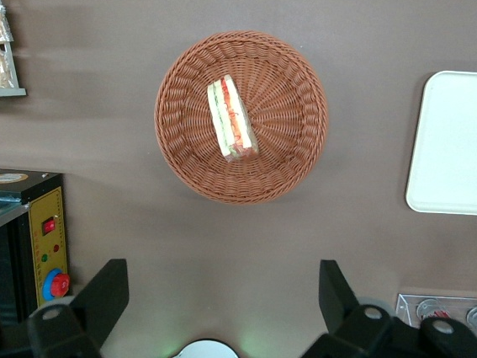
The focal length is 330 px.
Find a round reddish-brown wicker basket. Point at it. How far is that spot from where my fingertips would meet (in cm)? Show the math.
Where the fingertips would meet: at (226, 264), depth: about 16.3 cm
Round reddish-brown wicker basket: at (280, 90), depth: about 57.8 cm
Forward = object depth - fingertip depth = 57.8 - 16.3 = 41.5 cm
Right of the fingertips: about 6.5 cm
Down from the fingertips: about -17.6 cm
Total distance = sqrt(forward^2 + right^2 + down^2) = sqrt(41.5^2 + 6.5^2 + (-17.6)^2) = 45.5 cm
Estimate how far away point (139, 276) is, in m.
0.69
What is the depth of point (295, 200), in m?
0.64
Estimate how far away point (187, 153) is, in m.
0.60
